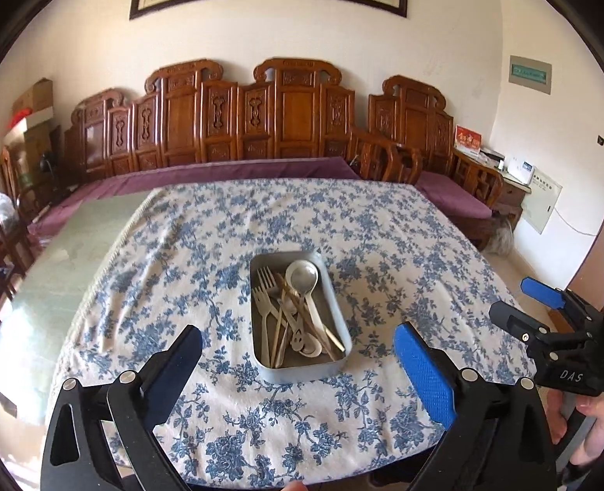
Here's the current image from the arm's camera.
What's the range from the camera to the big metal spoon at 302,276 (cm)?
41.1 cm.

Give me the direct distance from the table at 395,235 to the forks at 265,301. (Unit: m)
0.382 m.

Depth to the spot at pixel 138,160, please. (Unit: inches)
47.5 in.

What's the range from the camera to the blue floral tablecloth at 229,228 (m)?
0.552 m.

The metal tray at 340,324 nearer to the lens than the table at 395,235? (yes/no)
Yes.

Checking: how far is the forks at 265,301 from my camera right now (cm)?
37.1 cm.

